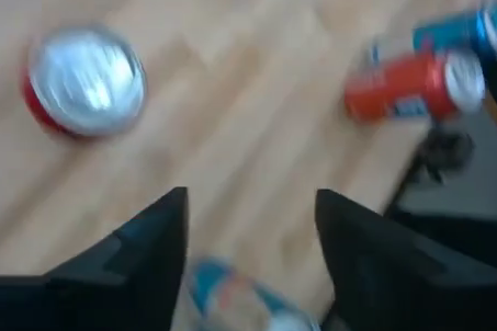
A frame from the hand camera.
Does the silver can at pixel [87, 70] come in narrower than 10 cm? Yes
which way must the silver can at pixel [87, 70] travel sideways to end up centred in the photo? Right
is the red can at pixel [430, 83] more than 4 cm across Yes
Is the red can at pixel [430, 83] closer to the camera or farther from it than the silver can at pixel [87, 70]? Farther
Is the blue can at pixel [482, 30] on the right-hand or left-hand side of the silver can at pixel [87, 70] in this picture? Right
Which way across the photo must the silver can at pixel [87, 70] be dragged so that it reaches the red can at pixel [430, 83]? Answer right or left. Right
